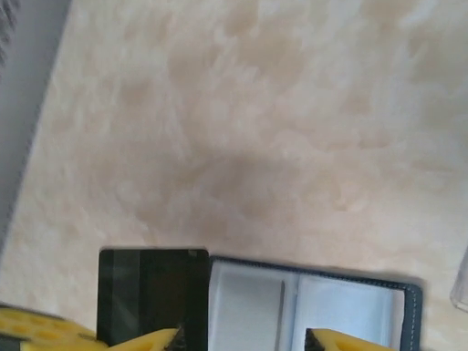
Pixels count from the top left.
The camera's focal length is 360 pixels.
> With the camera held level facing south, which way from centre lies the black credit card located at 152,294, east or west?
[A] east
[B] west
[A]
> Should someone behind the camera, looking the same way, grab the holder located at 335,316 with their right or left hand if they want to reach across their body?
[A] right
[B] left
[B]
> If you were moving the holder located at 335,316 instead, would you move it right or left, as the camera sees it, to put it dead centre?
[A] left
[B] right
[A]
